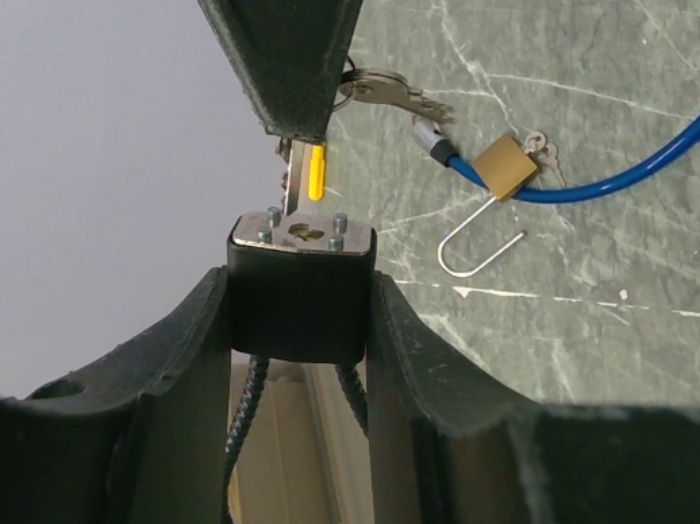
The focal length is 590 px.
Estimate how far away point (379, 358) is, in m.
0.11
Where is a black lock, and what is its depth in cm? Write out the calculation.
Location: (299, 255)
Edges: (290, 359), (305, 215)
Apparent span = √((305 - 290)² + (359 - 215)²) = 145 px
True span ≈ 3.4 cm
Distance from the camera = focal length · true span / apparent span = 590 · 3.4 / 145 = 13.8 cm
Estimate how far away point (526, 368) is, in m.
0.51
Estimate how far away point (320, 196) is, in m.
0.81
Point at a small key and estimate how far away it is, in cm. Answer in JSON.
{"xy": [375, 87], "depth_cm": 12.9}
